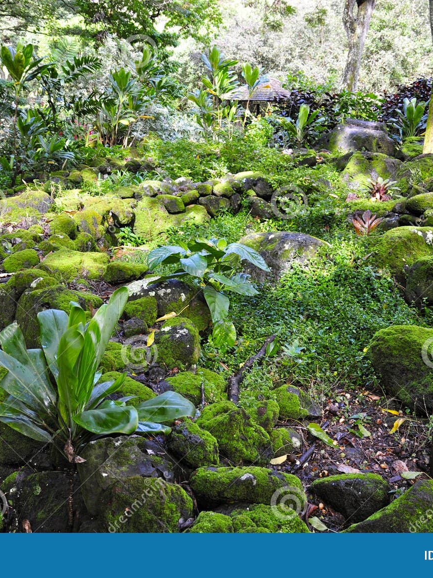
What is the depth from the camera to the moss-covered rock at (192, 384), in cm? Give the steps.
Edges: (165, 390), (223, 378)
Real size parallel to the image plane ≈ 38.9 cm
Size in the image = sqrt((223 - 165)^2 + (390 - 378)^2) = 59 px
Focal length ≈ 470 px
Depth = focal length * real size / size in the image = 470 * 38.9 / 59 = 309.9 cm
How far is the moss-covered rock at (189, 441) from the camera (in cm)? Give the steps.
Edges: (171, 430), (219, 464)
Real size parallel to the image plane ≈ 30.0 cm
Size in the image = sqrt((219 - 171)^2 + (464 - 430)^2) = 59 px
Depth = focal length * real size / size in the image = 470 * 30.0 / 59 = 239.0 cm
